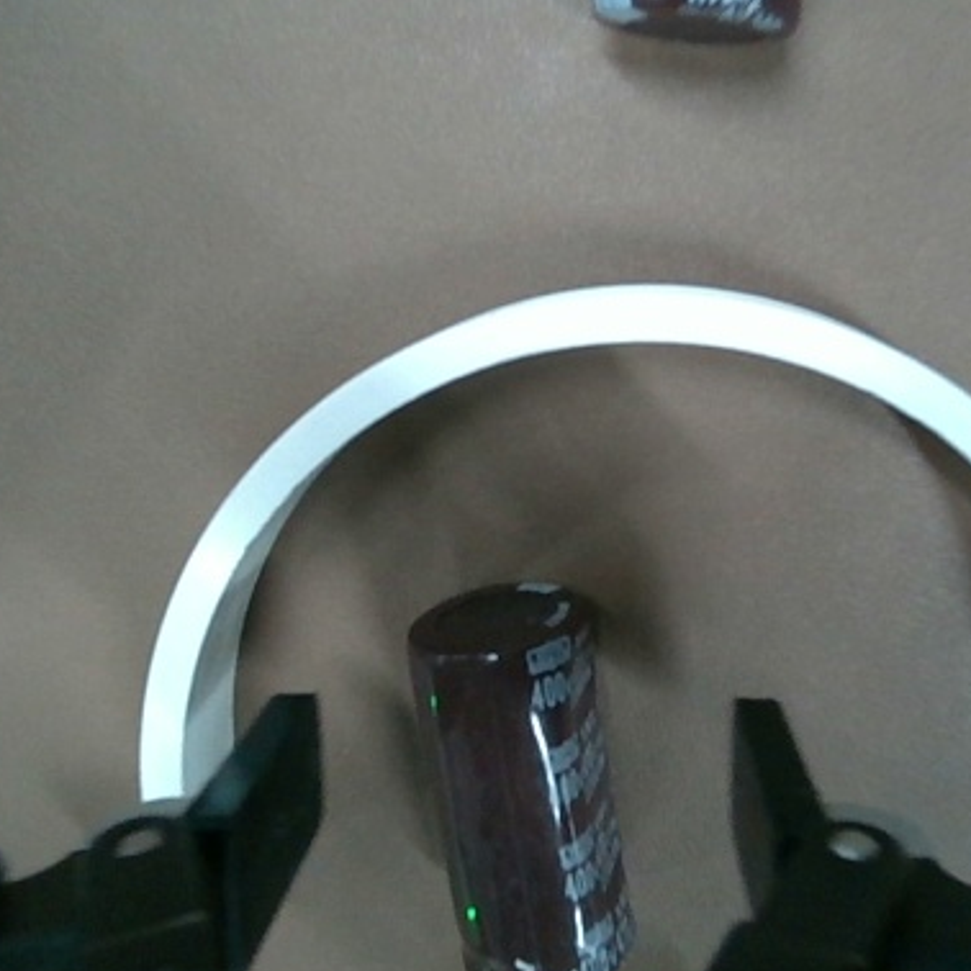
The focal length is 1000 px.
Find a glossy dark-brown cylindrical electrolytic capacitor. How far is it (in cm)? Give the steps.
Location: (502, 656)
Edges: (442, 802), (608, 782)
Size in the image = sqrt((608 - 442)^2 + (802 - 782)^2) = 167 px
Physical size ≈ 2.7 cm
Distance = focal length * physical size / size in the image = 1000 * 2.7 / 167 = 16.2 cm
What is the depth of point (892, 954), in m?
0.098
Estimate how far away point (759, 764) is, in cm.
13.6
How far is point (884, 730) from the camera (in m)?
0.176
